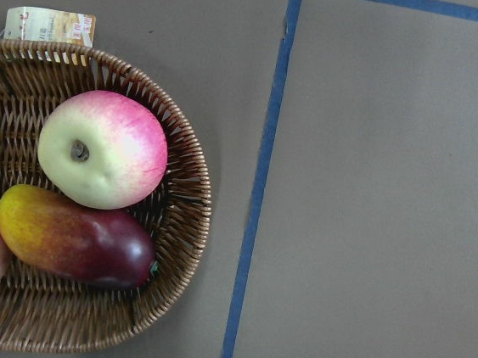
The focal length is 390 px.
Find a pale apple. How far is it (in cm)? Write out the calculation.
Location: (101, 142)
Opposite edges: (59, 104), (148, 193)
Size in pixels = √((148 - 59)² + (193 - 104)²) = 126 px
Actual size ≈ 8.0 cm
Distance = focal length × actual size / size in pixels = 390 × 8.0 / 126 = 24.8 cm
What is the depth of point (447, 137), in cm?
32.4
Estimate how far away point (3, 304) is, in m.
0.322
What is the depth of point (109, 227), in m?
0.278
